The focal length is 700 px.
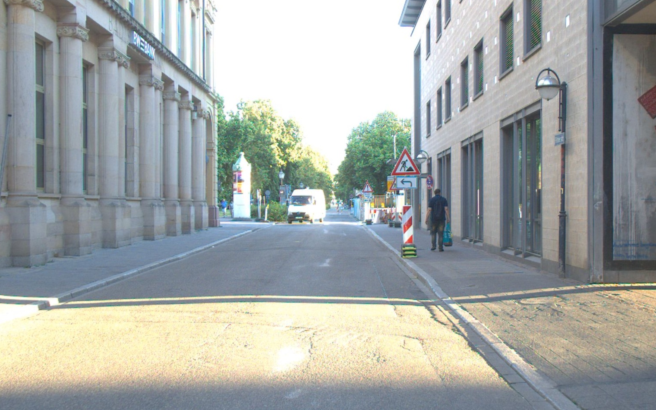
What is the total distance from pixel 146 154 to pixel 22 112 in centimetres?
1060

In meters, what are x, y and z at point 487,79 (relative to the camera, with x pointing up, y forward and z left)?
(3.48, 20.11, -4.64)

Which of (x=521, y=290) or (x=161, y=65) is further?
(x=161, y=65)

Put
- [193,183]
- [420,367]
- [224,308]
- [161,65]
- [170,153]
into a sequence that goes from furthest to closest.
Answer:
[193,183], [170,153], [161,65], [224,308], [420,367]

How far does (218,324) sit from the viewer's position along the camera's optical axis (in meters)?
9.07

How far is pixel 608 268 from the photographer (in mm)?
11492

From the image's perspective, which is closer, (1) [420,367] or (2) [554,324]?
(1) [420,367]

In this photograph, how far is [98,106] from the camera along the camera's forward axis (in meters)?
21.8

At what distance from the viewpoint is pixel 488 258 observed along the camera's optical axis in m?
17.8

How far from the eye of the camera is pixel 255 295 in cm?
1189

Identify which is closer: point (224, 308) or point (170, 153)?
point (224, 308)

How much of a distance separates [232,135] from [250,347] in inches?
2809

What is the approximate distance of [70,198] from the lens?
745 inches

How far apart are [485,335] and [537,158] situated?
28.1ft

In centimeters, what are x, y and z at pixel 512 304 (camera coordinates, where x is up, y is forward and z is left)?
(-144, 1048, -280)

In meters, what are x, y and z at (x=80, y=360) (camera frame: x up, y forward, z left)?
(-1.49, 7.13, 2.49)

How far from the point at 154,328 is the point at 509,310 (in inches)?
195

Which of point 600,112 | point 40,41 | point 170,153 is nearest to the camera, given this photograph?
point 600,112

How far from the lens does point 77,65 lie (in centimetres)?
1908

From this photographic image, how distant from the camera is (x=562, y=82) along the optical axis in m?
13.1

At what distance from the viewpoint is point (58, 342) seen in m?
8.17

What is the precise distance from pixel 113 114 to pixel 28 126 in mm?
6027

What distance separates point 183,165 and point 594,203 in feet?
79.1
